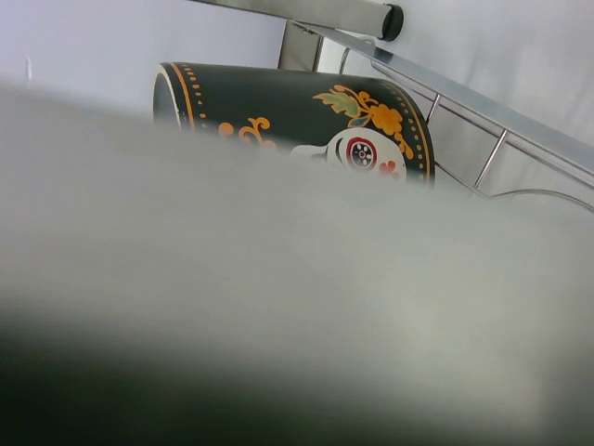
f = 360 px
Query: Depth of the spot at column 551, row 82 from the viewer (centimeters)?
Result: Around 16.3 centimeters
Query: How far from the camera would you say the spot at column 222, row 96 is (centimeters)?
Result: Around 14.9 centimeters
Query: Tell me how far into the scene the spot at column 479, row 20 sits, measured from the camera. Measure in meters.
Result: Around 0.191 meters
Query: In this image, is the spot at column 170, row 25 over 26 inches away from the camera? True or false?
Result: False
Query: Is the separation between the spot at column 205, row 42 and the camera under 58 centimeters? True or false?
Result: True
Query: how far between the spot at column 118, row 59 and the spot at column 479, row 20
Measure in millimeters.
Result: Around 334 millimeters
